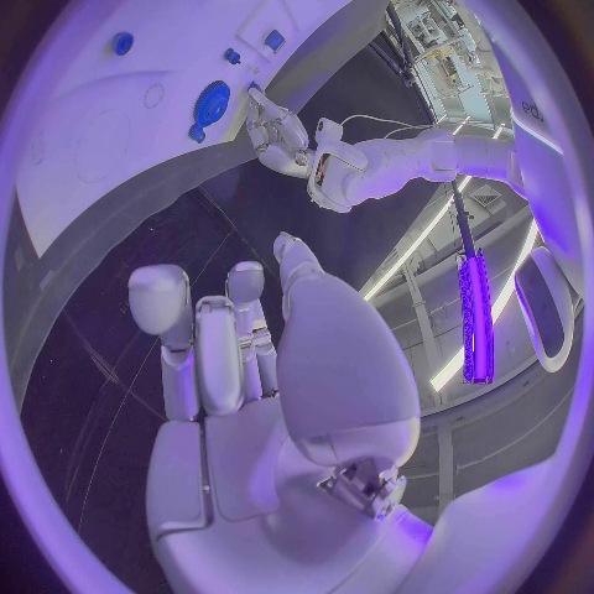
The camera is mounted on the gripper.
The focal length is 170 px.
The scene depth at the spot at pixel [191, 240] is 0.713 metres.
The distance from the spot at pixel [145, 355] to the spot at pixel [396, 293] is 3.537 metres.
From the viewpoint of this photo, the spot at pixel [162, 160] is 0.164 metres away.
